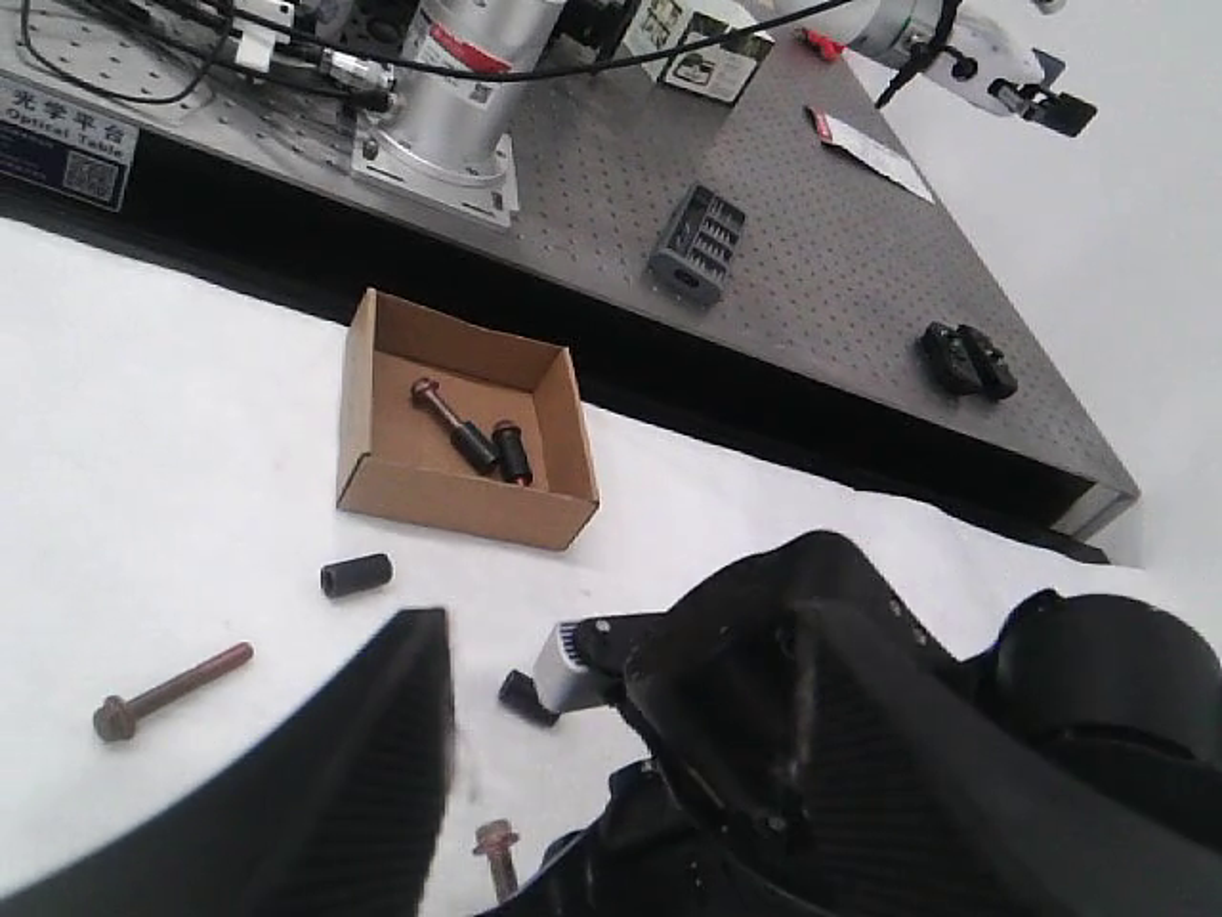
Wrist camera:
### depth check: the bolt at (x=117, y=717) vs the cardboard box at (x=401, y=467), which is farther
the cardboard box

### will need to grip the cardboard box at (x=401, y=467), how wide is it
about 0.155 meters

